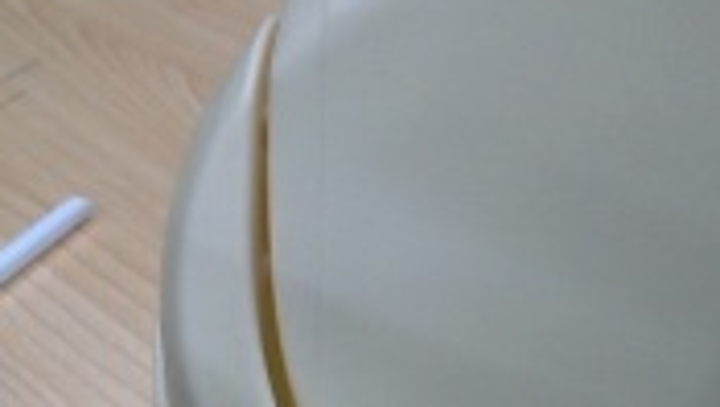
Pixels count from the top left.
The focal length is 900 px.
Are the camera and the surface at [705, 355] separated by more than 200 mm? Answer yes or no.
No.
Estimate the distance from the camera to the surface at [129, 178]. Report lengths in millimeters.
The depth is 387 mm.
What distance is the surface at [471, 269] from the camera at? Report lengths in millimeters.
About 107 mm from the camera.
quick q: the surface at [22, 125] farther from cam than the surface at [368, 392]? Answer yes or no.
Yes.
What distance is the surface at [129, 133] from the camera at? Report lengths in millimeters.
That's 410 mm.
